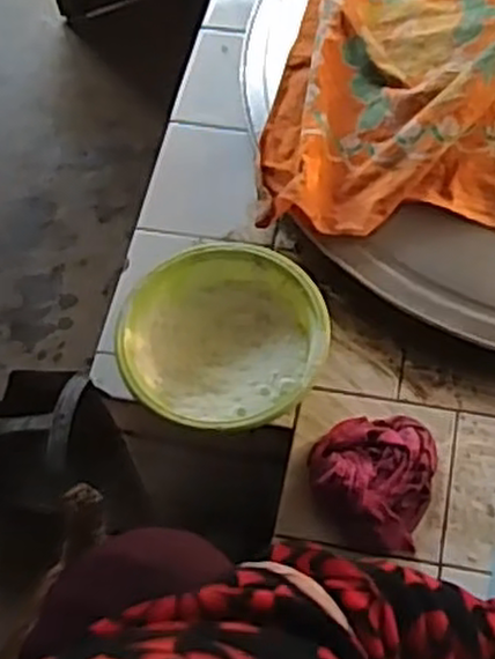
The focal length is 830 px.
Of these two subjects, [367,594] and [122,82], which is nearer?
[367,594]

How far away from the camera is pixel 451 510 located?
2.461 feet

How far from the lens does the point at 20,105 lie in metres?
1.909

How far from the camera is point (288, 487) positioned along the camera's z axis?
30.69 inches

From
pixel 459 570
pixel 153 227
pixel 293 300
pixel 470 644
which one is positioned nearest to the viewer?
pixel 470 644

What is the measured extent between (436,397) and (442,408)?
0.013 m

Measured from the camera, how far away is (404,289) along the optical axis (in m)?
0.815

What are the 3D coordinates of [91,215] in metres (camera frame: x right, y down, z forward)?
(-0.325, -0.236, 1.802)

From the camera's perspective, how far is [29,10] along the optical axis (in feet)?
6.759

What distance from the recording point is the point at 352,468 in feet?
2.421

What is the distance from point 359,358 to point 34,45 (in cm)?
147.7

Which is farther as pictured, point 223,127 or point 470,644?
point 223,127

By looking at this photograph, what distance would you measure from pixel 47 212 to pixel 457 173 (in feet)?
3.808

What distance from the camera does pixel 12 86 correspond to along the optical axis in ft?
6.310

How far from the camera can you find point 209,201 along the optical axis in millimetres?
1005

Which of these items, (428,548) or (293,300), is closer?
(428,548)

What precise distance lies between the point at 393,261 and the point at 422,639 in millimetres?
509

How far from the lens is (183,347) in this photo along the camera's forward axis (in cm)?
84.6

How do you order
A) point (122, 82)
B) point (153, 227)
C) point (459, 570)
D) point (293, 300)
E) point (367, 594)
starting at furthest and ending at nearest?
point (122, 82) > point (153, 227) > point (293, 300) > point (459, 570) > point (367, 594)

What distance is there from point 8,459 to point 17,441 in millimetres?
39

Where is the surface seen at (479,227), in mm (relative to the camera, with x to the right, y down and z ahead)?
(228, -100, 819)

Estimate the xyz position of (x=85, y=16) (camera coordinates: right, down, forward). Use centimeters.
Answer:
(-37.7, -72.8, 205.1)

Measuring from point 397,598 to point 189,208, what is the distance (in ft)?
2.223
